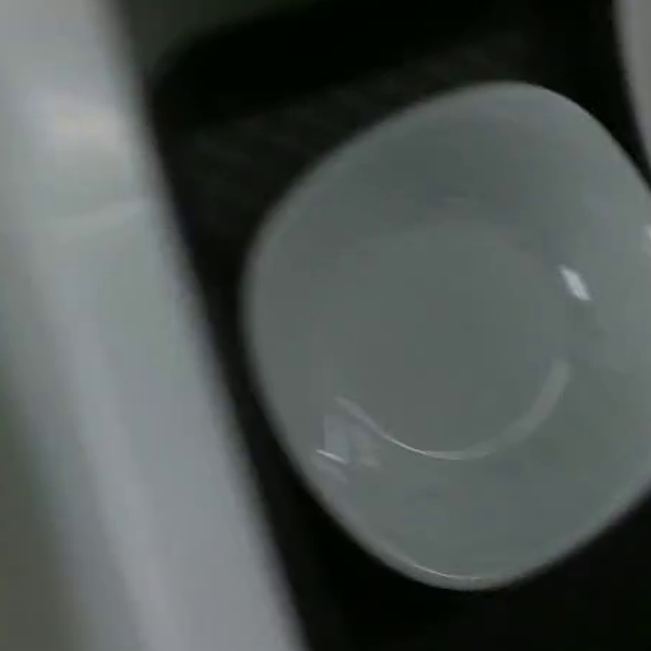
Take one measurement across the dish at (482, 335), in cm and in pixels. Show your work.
Actual span ~ 12.2 cm
Edge pixels: (352, 142), (600, 529)
Span in the image = sqrt((600 - 352)**2 + (529 - 142)**2) = 460 px
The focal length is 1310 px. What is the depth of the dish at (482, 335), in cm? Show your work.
Distance = focal length * actual span / span in the image = 1310 * 12.2 / 460 = 34.7 cm
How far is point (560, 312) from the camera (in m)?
0.37
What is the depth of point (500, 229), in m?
0.37
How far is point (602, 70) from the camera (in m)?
0.40
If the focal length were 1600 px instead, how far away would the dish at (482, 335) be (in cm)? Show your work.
Distance = focal length * actual span / span in the image = 1600 * 12.2 / 460 = 42.4 cm
